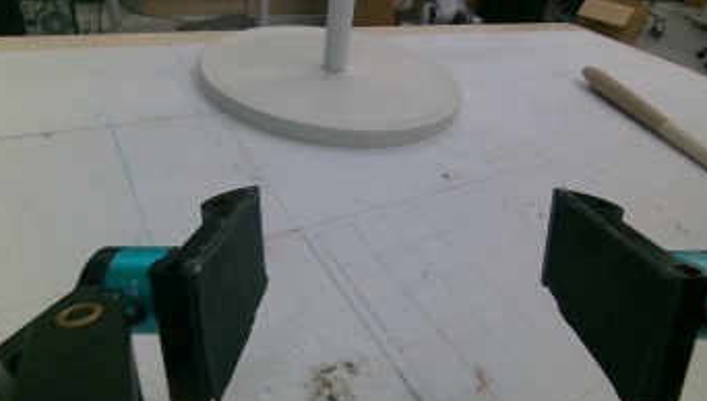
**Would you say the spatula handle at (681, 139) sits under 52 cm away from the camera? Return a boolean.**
true

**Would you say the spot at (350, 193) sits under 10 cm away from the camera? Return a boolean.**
false

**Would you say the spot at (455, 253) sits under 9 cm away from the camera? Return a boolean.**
false

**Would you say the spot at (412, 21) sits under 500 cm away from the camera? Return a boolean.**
true

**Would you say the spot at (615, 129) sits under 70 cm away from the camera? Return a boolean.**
true

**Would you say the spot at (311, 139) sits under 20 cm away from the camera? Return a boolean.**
false

